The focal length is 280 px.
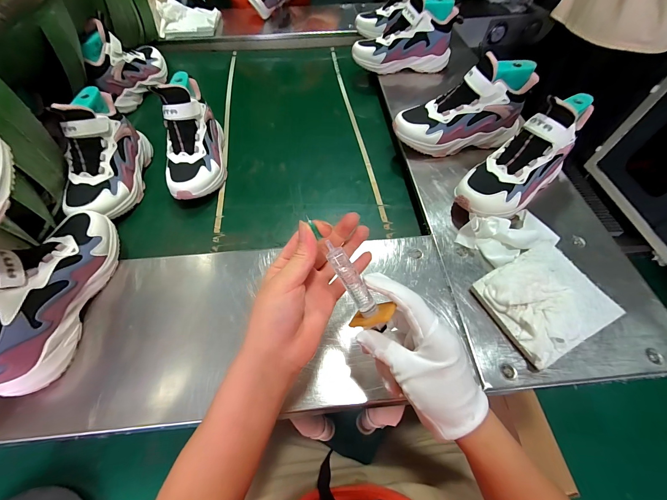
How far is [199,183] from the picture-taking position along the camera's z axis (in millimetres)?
519

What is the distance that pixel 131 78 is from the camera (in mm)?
686

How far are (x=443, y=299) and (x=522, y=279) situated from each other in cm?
11.0

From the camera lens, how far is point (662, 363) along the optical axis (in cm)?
36.5

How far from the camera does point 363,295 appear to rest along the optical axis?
247 millimetres

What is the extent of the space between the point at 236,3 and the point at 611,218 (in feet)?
6.579

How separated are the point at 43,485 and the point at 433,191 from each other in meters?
1.457

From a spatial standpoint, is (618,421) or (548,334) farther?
(618,421)

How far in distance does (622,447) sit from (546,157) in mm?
1282

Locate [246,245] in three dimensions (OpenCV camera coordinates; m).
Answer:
(-0.155, -0.008, 0.504)

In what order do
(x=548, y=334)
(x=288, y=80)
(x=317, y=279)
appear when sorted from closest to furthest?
(x=317, y=279)
(x=548, y=334)
(x=288, y=80)

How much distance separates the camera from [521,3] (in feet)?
3.696

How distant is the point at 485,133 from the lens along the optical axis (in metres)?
0.550

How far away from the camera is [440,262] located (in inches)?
17.49

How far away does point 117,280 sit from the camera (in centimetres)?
44.0

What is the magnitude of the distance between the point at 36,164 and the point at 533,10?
64.32 inches

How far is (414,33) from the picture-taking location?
669mm

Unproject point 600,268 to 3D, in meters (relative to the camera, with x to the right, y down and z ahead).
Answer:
(0.408, 0.029, 0.430)

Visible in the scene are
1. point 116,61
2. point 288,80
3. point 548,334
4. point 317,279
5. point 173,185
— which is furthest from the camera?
point 288,80

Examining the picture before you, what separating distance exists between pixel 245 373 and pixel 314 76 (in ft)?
3.587

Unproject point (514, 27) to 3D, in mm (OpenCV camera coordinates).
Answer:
(736, -906, 1146)

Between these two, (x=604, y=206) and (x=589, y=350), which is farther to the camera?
(x=604, y=206)

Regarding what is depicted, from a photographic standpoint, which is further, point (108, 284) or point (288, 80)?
point (288, 80)
